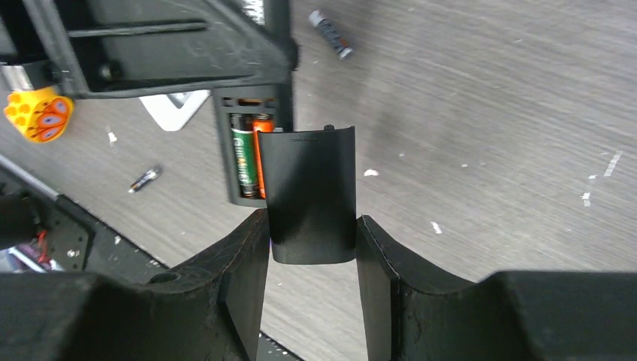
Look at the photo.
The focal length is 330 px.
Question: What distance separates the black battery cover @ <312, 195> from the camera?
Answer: Looks like 13.6 cm.

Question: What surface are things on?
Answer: They are on a worn grey surface with a wood-like grain and white chips or marks.

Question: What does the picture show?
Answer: A gripper holds a black cover in front of a black device with a green and an orange battery in its open compartment, with a few small items lying around.

